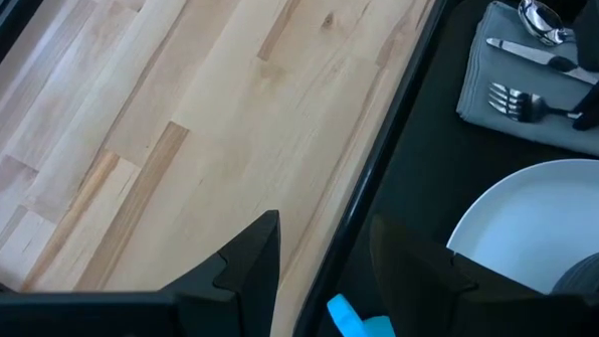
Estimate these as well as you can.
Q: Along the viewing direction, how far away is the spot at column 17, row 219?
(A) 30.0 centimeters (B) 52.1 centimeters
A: (A) 30.0 centimeters
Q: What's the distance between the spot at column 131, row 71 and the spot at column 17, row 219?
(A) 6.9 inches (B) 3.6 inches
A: (A) 6.9 inches
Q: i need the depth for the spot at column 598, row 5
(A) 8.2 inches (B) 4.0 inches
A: (A) 8.2 inches
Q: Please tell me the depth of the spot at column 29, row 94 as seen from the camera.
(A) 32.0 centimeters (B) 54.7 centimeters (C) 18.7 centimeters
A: (A) 32.0 centimeters
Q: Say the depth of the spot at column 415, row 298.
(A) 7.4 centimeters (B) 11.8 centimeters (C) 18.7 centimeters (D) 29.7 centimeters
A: (A) 7.4 centimeters
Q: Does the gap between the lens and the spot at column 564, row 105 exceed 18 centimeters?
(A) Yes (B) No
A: (A) Yes
